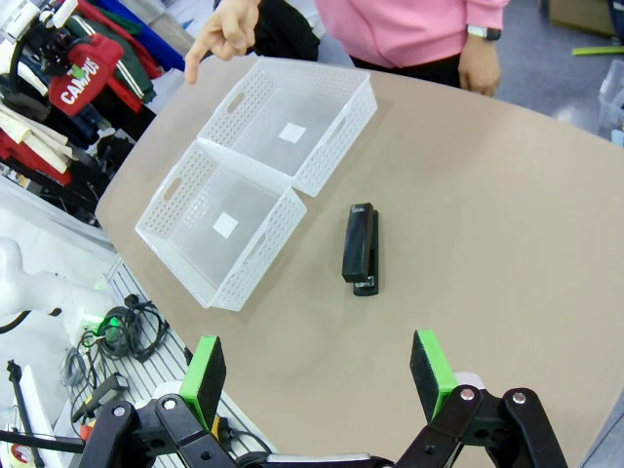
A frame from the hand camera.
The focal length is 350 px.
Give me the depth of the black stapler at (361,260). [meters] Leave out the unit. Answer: 0.412
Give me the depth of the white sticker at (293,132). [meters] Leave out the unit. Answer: 0.632
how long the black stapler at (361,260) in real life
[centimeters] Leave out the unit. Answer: 11.9
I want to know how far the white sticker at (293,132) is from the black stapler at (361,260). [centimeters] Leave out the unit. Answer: 32.6
